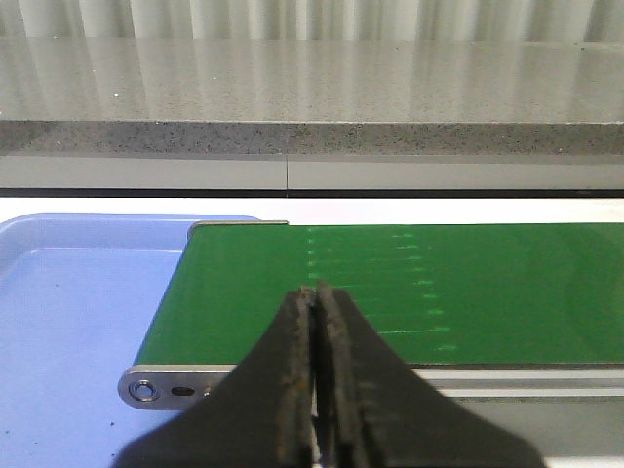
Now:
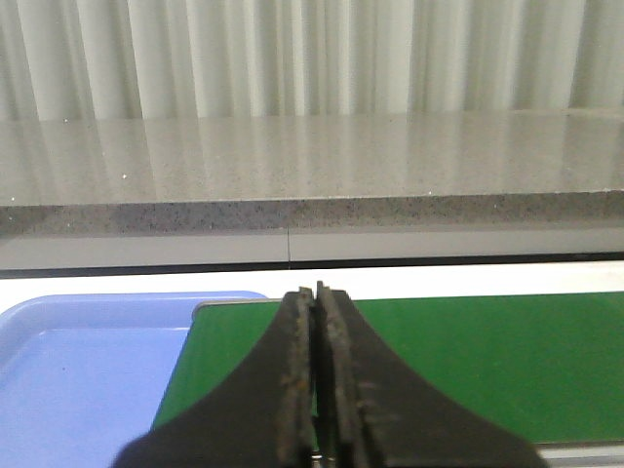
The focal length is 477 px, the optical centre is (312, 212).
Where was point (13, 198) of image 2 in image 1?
[0, 112]
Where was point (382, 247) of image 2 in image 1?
[383, 177]
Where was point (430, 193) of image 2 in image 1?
[436, 121]
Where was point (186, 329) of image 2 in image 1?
[180, 250]
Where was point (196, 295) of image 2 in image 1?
[190, 218]
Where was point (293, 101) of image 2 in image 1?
[295, 24]
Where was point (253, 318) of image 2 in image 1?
[248, 239]
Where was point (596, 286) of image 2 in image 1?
[598, 221]
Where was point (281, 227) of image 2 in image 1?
[279, 152]
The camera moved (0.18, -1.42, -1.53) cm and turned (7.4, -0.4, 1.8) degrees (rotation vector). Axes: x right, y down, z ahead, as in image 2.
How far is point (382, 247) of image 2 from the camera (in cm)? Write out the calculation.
Match in image 1: (383, 177)
Lens distortion: small
With the camera's turn undone = (383, 177) rotated by (-7.4, 0.4, -1.8) degrees = (386, 236)
Shift in y = 236 − 247 = -11 px
Pixels from centre = 236 − 212 = 24 px
Depth = (focal length × move down − pixels from centre × move ahead) / shift = (477 × (-1.42) − 24 × (-1.53)) / (-11) = (-677.34 − (-36.72)) / (-11) = -640.62 / (-11) = 58.2 cm
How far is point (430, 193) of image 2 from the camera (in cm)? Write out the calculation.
Match in image 1: (436, 121)
Lens distortion: small
With the camera's turn undone = (436, 121) rotated by (-7.4, 0.4, -1.8) degrees = (436, 180)
Shift in y = 180 − 193 = -13 px
Pixels from centre = 180 − 212 = -32 px
Depth = (focal length × move down − pixels from centre × move ahead) / shift = (477 × (-1.42) − (-32) × (-1.53)) / (-13) = (-677.34 − 48.96) / (-13) = -726.3 / (-13) = 55.9 cm
